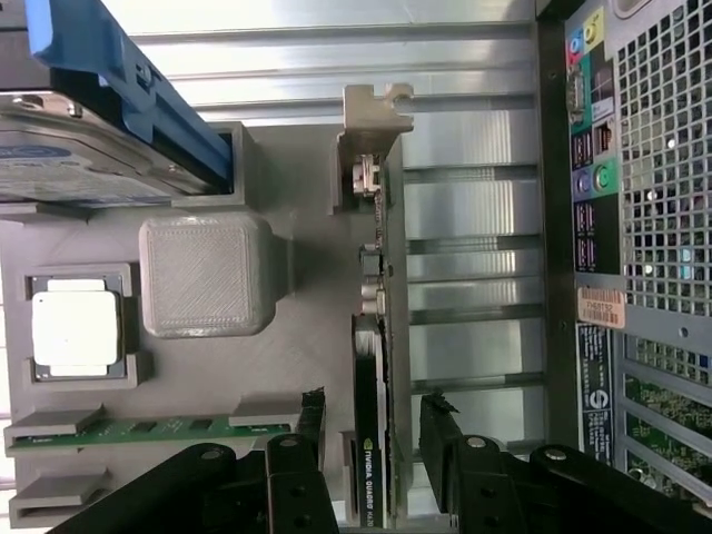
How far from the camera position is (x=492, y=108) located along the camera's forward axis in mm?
246

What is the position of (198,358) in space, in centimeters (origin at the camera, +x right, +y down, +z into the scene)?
(-8.5, 4.7, 23.8)

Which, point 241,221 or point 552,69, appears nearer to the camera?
point 241,221

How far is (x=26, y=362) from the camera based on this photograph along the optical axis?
221mm

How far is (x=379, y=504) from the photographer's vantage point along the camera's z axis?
169 mm

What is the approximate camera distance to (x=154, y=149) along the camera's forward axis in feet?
0.420

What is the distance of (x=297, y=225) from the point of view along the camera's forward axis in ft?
0.783

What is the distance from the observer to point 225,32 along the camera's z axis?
0.792ft

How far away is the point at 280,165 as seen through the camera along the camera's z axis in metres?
0.238

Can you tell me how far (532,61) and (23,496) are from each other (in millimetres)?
352

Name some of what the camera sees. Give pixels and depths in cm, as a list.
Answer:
- gpu [377, 335]: 16.8 cm

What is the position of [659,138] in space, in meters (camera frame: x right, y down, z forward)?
(0.119, -0.052, 0.169)

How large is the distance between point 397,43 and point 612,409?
233mm

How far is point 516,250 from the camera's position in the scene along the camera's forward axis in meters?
0.249

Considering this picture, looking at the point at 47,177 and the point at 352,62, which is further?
the point at 352,62

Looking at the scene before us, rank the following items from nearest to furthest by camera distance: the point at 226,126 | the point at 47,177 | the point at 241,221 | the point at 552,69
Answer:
the point at 241,221
the point at 47,177
the point at 226,126
the point at 552,69

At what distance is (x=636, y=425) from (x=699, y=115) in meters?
0.153

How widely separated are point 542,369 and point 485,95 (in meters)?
0.159
